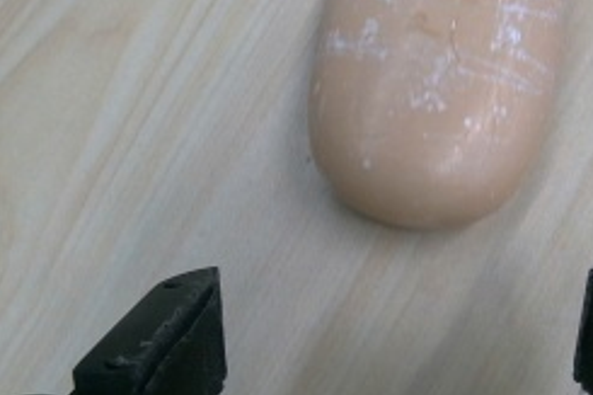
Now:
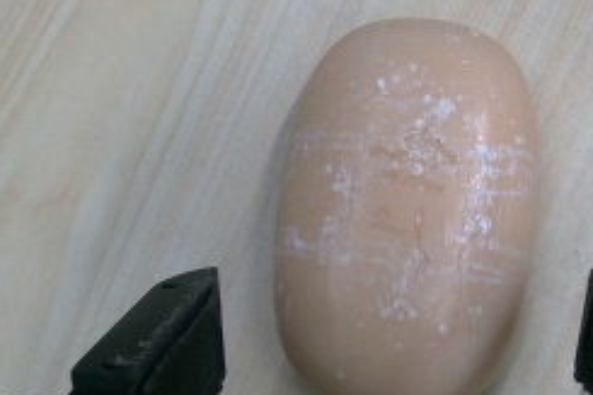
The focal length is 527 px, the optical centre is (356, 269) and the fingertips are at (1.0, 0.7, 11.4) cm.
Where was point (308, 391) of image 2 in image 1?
[333, 200]
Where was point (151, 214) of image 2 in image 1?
[197, 49]
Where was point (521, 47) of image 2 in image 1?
out of view
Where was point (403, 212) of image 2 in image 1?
[439, 17]
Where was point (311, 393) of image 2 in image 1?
[335, 203]
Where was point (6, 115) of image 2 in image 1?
out of view
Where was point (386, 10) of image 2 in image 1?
out of view
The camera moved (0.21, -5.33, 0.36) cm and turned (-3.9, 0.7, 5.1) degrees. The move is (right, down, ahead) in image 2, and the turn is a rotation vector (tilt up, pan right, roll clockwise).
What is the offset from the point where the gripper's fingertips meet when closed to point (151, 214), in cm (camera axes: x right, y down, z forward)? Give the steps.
Match in image 1: (197, 49)
Lens distortion: small
Corrected for the turn = (197, 49) rotated by (3.9, -0.7, -5.1) degrees = (164, 21)
Disparity in y = 21 - 214 = -193 px
Pixels from centre = 21 - 269 = -248 px
Depth = (focal length · move down - pixels from centre · move ahead) / disparity = (527 · (-5.33) - (-248) · 0.36) / (-193) = (-2808.91 - (-89.28)) / (-193) = -2719.63 / (-193) = 14.1 cm
Right of the camera = (x - centre x) · depth / focal length = (151 - 356) · 14.1 / 527 = -5.5 cm
Down from the camera = (y - centre y) · depth / focal length = (214 - 269) · 14.1 / 527 = -1.5 cm
Offset = (right, down, depth) - fingertips = (-5.5, -1.5, 14.1) - (1.0, 0.7, 11.4) = (-6.5, -2.2, 2.7) cm
Would closing now pinch that exact spot? no
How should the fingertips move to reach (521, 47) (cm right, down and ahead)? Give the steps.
Match in image 1: out of view, so can't triangulate
Depth by eye ≈ 13.8 cm
Right of the camera = (x - centre x) · depth / focal length = (521 - 356) · 13.8 / 527 = 4.3 cm
Down from the camera = (y - centre y) · depth / focal length = (47 - 269) · 13.8 / 527 = -5.8 cm
Offset = (right, down, depth) - fingertips = (4.3, -5.8, 13.8) - (1.0, 0.7, 11.4) = (3.3, -6.5, 2.4) cm
Would closing now pinch that exact spot? no
